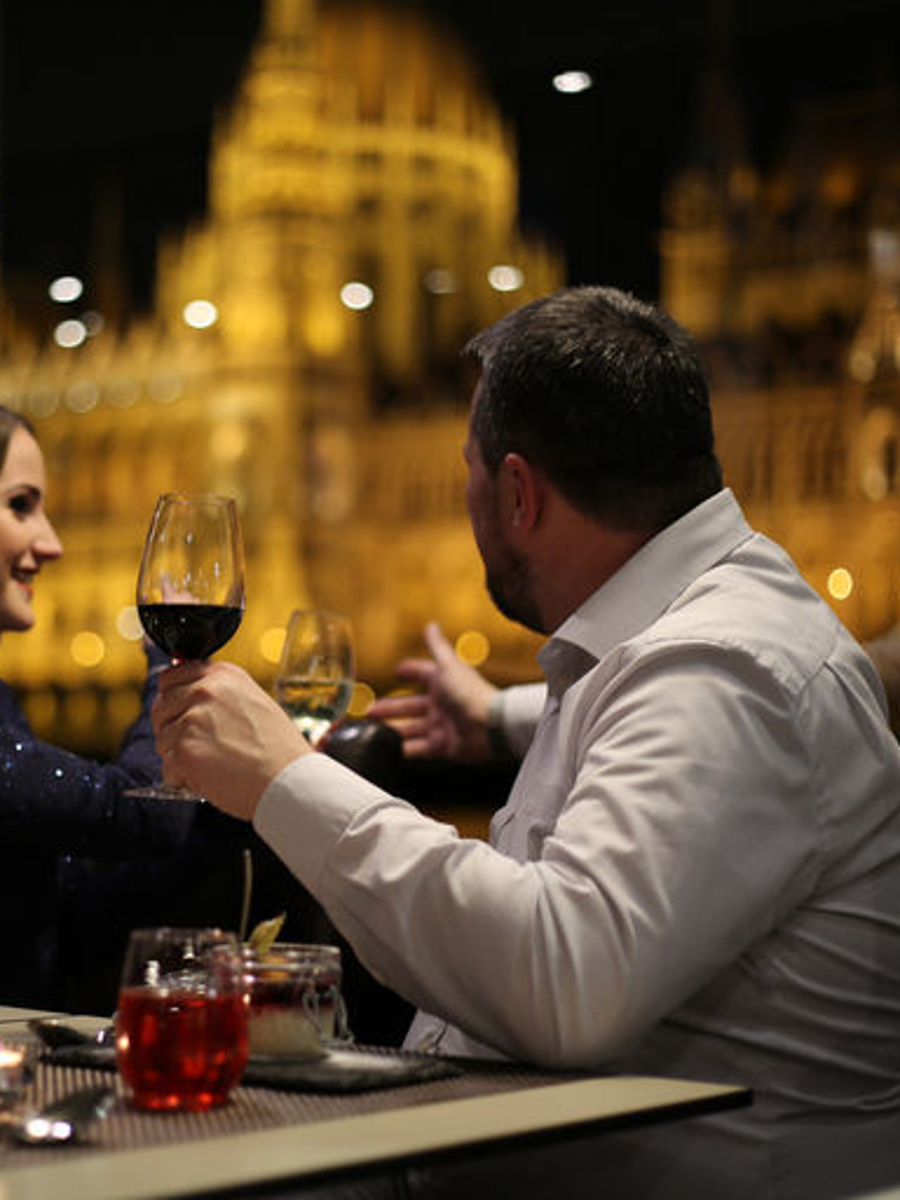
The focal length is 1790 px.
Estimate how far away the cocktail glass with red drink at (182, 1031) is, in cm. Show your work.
Edges: (183, 929), (183, 1111)
Actual span ≈ 12.3 cm
Apparent span = 1111 - 929 = 182 px
Depth = focal length * actual span / apparent span = 1790 * 12.3 / 182 = 121.0 cm
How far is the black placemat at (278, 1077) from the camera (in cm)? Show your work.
Edges: (46, 1061), (461, 1069)
Actual span ≈ 30.7 cm
Apparent span = sqrt((461 - 46)^2 + (1069 - 1061)^2) = 415 px
Depth = focal length * actual span / apparent span = 1790 * 30.7 / 415 = 132.4 cm
